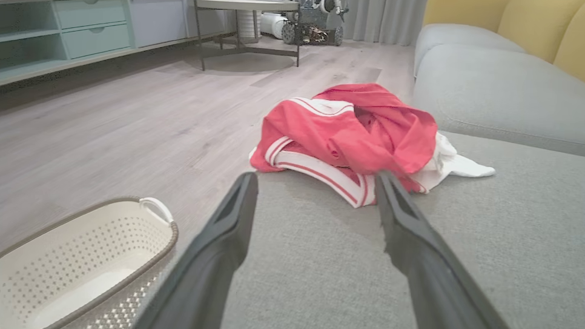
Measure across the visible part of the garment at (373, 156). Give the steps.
Real size ≈ 14.1 cm
Opposite edges: (355, 207), (396, 97)
Size in pixels = √((396 − 355)² + (207 − 97)²) = 117 px
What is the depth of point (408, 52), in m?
3.221
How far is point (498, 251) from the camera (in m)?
0.270
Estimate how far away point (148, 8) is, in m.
1.943
